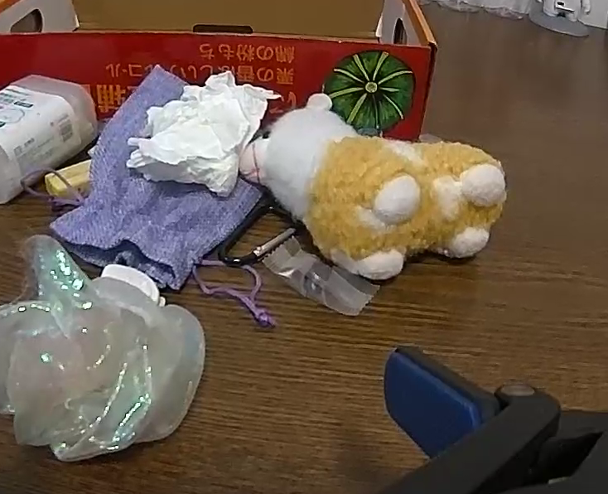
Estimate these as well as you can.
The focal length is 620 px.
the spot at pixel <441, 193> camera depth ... 28.3 cm
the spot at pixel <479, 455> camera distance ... 7.7 cm
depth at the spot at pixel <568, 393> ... 24.9 cm
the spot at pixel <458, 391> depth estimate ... 10.9 cm
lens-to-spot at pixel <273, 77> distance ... 38.1 cm
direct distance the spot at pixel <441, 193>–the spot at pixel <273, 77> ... 15.3 cm
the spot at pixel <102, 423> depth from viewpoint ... 18.1 cm
